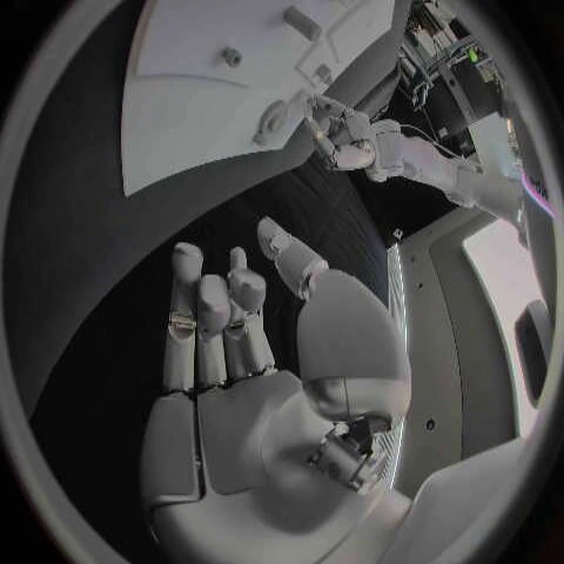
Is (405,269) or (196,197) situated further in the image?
(405,269)

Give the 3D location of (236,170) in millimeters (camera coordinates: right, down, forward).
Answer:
(-93, -197, 312)

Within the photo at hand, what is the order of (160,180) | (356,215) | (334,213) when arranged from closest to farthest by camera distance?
(160,180), (334,213), (356,215)

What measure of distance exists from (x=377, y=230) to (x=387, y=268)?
1.915 ft

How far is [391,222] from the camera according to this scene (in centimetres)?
231.8

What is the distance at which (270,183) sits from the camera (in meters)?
1.067

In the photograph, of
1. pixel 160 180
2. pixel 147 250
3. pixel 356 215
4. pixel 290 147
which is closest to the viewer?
pixel 160 180

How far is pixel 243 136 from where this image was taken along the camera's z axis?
0.220 metres

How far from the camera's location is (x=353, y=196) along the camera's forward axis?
82.57 inches

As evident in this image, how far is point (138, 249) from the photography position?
0.653 feet

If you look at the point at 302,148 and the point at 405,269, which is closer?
the point at 302,148

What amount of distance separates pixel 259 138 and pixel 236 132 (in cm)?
5.7

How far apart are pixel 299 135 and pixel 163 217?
1.355ft

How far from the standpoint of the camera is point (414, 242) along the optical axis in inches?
85.10

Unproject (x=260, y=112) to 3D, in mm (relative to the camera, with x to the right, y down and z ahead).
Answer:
(-29, -216, 195)

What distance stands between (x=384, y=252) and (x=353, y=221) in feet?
3.849

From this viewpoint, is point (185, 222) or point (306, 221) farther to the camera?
point (306, 221)

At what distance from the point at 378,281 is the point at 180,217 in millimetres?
2290

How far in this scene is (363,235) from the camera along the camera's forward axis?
1.932 m

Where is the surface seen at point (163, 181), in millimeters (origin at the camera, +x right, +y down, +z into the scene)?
(-157, -109, 165)

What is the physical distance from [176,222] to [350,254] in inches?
63.55

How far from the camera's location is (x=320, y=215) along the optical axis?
4.480 feet

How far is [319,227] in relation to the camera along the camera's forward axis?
130.0 cm
